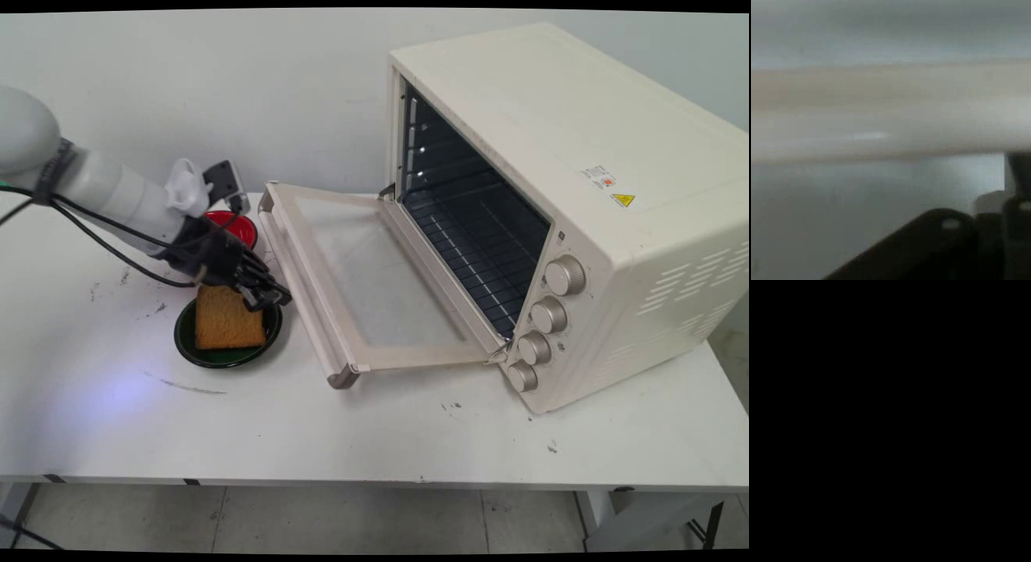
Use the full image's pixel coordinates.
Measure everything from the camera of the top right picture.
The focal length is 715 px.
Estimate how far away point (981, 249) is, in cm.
13.9
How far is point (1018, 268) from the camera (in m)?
0.116
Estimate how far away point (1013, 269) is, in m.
0.115
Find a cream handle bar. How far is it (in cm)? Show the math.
Pixel: (898, 126)
Opposite edges: (918, 66), (922, 155)
Size in the image = √((922 - 918)² + (155 - 66)²) = 89 px
Actual size ≈ 1.7 cm
Depth = focal length · actual size / size in the image = 715 · 1.7 / 89 = 13.7 cm
